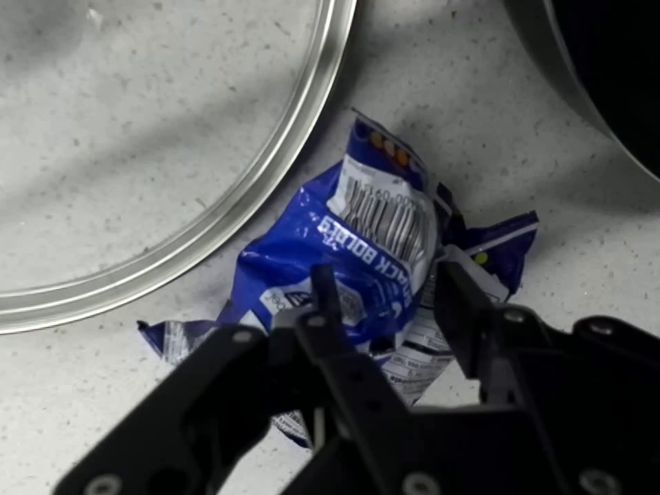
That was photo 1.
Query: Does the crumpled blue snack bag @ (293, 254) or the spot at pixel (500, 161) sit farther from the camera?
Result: spot at pixel (500, 161)
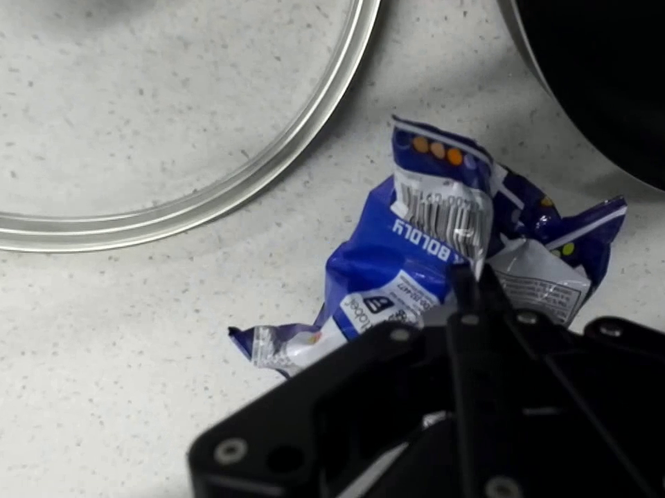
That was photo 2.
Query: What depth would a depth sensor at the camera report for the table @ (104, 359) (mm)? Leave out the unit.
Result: 291
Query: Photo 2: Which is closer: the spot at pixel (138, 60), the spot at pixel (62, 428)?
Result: spot at pixel (138, 60)
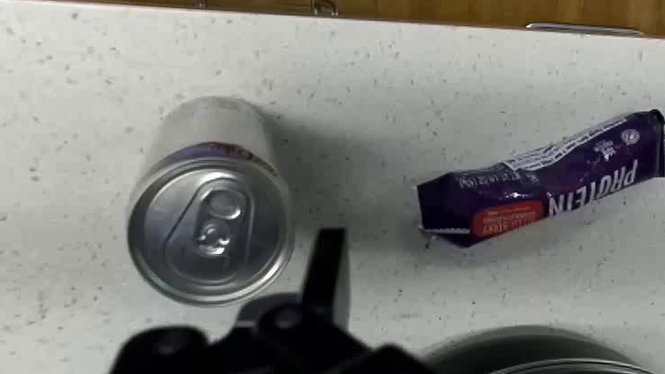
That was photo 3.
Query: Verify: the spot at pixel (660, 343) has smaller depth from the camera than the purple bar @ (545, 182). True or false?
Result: false
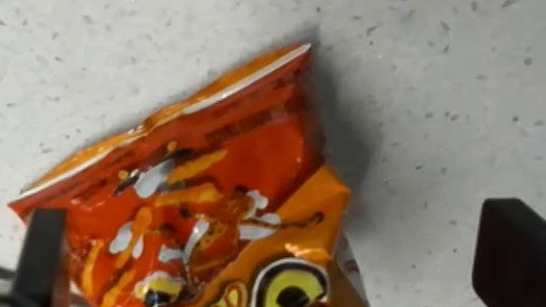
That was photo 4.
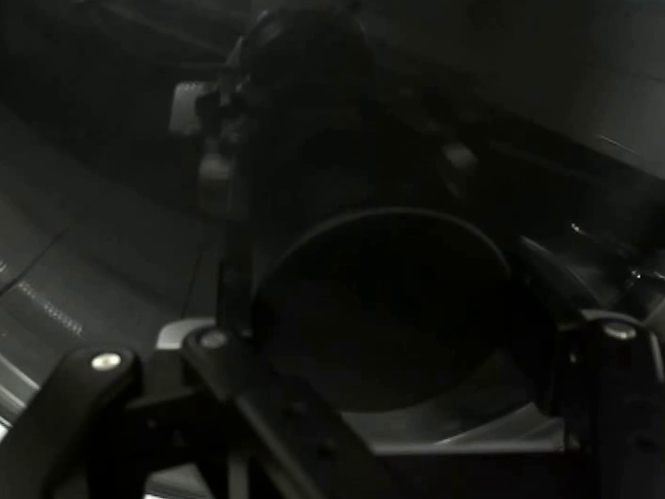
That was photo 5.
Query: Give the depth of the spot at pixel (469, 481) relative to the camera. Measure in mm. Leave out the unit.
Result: 92
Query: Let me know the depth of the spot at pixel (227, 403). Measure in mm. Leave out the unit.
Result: 99
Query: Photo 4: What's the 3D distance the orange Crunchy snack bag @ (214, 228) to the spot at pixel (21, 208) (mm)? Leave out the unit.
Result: 75
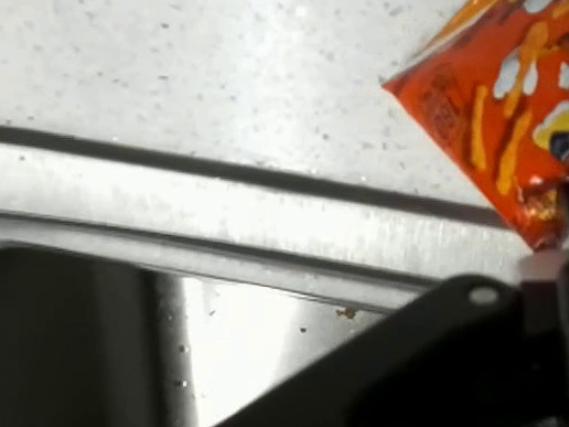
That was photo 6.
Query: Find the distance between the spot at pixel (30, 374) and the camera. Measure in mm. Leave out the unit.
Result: 426
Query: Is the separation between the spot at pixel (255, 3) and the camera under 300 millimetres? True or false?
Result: true
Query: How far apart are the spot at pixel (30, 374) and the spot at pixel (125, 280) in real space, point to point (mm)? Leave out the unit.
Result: 63
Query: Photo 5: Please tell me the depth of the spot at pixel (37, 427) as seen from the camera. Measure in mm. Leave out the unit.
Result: 94
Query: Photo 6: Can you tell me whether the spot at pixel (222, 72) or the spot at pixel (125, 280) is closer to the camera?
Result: spot at pixel (222, 72)
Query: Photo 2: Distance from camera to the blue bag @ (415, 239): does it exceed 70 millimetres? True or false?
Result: true
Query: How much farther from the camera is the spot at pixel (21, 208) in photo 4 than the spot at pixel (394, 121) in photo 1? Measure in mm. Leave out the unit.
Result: 69
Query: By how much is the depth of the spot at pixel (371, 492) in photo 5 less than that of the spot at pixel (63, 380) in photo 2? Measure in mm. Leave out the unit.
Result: 216
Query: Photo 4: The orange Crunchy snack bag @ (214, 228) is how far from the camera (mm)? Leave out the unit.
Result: 244
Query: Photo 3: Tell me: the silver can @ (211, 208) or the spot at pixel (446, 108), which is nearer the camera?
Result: silver can @ (211, 208)
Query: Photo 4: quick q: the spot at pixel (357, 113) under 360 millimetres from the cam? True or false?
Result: true
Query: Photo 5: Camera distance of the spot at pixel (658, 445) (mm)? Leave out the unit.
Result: 91
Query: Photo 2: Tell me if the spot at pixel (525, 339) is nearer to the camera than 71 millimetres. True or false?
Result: false
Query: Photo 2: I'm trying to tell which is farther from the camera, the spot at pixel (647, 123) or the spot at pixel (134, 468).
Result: spot at pixel (134, 468)
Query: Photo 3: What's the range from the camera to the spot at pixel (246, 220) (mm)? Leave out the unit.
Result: 227
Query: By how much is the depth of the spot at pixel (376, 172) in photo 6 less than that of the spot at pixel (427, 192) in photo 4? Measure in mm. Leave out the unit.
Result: 44
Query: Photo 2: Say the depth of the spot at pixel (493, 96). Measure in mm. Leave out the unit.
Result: 234
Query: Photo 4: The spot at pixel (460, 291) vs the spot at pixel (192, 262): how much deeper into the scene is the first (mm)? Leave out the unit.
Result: 79
